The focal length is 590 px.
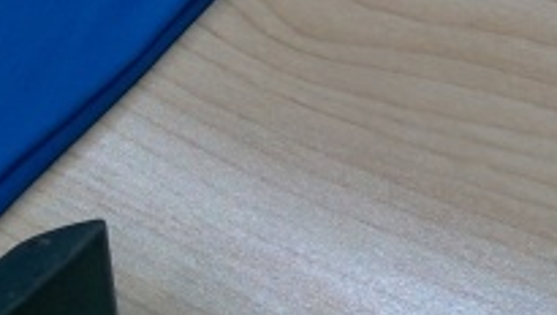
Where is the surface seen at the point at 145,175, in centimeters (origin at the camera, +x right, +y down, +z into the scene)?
(-2.5, 0.4, 11.8)

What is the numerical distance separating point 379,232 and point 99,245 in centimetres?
4.9

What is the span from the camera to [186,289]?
10.5 centimetres

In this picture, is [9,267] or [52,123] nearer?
[9,267]

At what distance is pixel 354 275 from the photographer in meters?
0.102

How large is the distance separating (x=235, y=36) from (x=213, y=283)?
0.058m

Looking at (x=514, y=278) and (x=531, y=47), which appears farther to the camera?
(x=531, y=47)

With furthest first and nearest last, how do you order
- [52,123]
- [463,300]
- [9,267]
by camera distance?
[52,123]
[463,300]
[9,267]

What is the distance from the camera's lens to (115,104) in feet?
0.420

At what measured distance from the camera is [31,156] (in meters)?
0.121

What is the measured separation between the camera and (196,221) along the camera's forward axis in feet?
0.365

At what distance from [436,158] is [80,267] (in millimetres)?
68

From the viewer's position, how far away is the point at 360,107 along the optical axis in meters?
0.122

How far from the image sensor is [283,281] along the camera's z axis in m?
0.103

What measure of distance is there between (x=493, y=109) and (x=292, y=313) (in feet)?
0.191

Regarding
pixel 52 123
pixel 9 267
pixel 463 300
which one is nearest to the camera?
pixel 9 267

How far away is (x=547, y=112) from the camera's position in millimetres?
116

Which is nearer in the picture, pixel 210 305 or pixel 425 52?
pixel 210 305

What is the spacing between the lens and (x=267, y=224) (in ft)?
0.359

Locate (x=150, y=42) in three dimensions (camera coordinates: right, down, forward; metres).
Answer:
(-0.027, -0.024, 0.133)

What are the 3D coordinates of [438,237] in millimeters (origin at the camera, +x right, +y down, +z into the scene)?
(29, 15, 105)

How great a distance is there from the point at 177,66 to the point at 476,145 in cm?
6.5

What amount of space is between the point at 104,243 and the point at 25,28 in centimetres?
7.5
